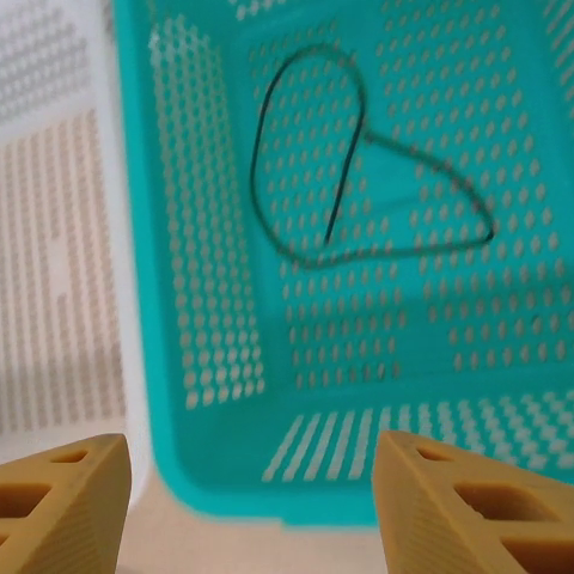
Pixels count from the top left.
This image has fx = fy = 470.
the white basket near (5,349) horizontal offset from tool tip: 21.3cm left
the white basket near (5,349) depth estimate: 40.4cm
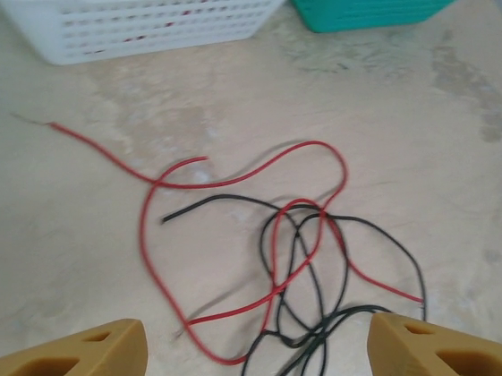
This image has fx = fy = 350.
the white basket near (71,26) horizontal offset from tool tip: 11.9cm left
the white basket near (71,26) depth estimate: 22.3cm
